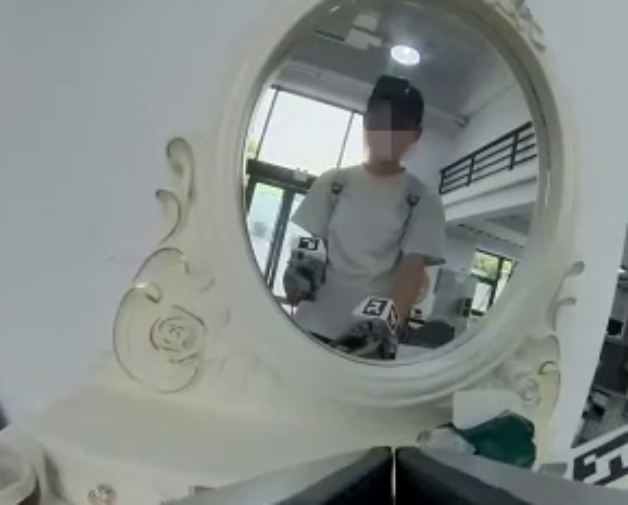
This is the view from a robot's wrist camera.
camera-to-spot at (613,179) distance (cm)	46
camera-to-spot at (550,77) distance (cm)	40
camera-to-spot at (505,388) distance (cm)	40
